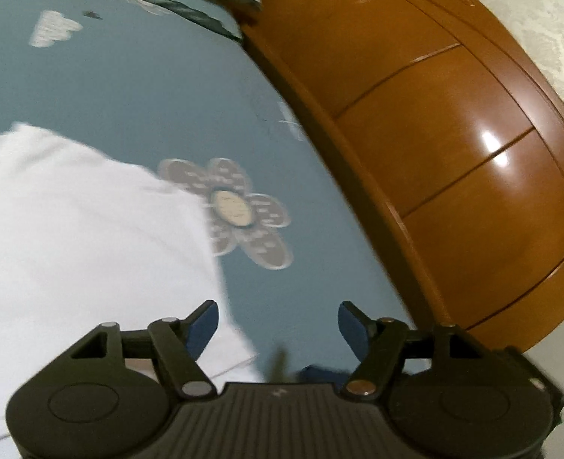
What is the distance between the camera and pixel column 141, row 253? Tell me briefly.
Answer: Roughly 17.8 centimetres from the viewpoint.
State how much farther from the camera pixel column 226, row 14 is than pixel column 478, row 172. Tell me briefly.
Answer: Pixel column 226, row 14 sits 20.0 centimetres further back.
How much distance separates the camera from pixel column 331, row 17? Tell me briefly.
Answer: Approximately 55.3 centimetres.
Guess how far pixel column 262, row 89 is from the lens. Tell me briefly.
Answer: Depth: 56.0 centimetres.
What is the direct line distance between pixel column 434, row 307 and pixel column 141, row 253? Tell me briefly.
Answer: About 47.5 centimetres, straight-line.
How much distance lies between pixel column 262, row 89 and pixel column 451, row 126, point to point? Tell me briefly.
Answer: Roughly 40.0 centimetres.
